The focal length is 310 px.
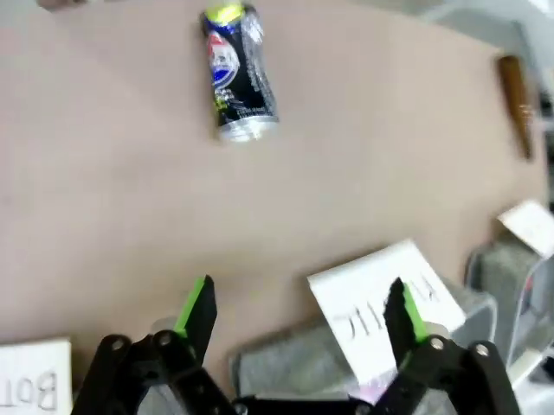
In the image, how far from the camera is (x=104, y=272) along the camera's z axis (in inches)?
9.34

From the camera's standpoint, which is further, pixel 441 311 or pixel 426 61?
pixel 426 61

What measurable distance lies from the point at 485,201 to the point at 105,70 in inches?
20.32

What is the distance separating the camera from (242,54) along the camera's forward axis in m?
0.227

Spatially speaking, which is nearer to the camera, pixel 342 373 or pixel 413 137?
pixel 342 373

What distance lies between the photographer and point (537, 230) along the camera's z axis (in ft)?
1.204

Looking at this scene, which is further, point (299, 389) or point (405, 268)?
point (405, 268)

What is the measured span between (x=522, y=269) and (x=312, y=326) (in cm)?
28.7

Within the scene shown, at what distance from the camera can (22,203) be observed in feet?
0.679

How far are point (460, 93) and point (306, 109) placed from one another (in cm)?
26.6

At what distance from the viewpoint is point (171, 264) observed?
258mm

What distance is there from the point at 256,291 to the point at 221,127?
5.96 inches

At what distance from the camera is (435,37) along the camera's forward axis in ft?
1.194

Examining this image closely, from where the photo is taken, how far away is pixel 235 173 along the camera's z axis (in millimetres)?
274

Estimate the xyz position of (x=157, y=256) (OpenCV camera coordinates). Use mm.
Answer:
(-101, 38, 254)

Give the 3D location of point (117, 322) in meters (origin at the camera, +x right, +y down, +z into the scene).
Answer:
(-0.142, 0.098, 0.242)

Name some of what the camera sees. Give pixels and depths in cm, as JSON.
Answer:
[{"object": "can", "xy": [238, 73], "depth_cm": 22.7}]

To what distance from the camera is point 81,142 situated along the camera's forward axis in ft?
0.736
